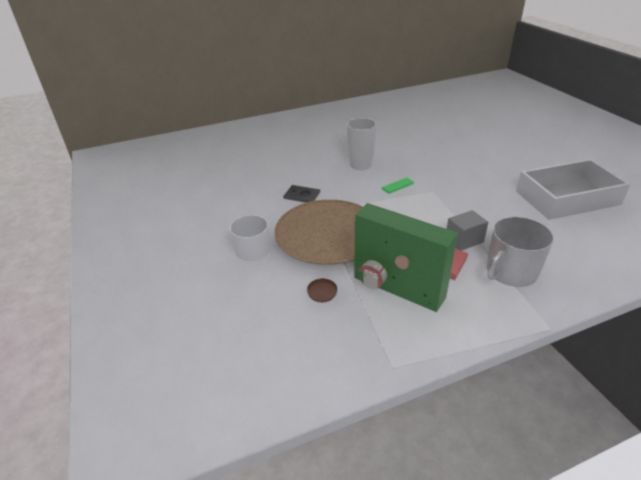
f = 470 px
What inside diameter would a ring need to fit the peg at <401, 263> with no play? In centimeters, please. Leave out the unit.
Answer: 2.3
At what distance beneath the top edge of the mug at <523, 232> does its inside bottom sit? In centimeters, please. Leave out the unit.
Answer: 8.2
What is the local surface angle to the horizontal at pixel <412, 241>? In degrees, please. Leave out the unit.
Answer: 90
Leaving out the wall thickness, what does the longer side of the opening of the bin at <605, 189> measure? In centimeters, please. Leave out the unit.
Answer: 17.0
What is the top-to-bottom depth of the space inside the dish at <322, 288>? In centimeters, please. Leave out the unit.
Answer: 0.8
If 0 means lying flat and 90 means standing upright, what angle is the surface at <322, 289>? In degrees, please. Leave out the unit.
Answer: 0
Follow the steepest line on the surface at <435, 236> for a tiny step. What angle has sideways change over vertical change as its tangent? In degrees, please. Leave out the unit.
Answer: 89
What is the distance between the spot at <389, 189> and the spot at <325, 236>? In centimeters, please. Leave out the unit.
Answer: 22.7
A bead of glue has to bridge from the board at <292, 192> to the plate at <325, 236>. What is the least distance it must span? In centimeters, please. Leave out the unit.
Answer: 1.6
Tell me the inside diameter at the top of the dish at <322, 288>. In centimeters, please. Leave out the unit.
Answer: 5.2
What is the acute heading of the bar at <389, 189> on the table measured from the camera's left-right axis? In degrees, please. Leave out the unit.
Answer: 33
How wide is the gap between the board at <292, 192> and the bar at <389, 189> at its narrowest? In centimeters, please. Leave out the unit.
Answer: 14.4
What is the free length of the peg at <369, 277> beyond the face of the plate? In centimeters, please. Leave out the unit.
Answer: 1.9
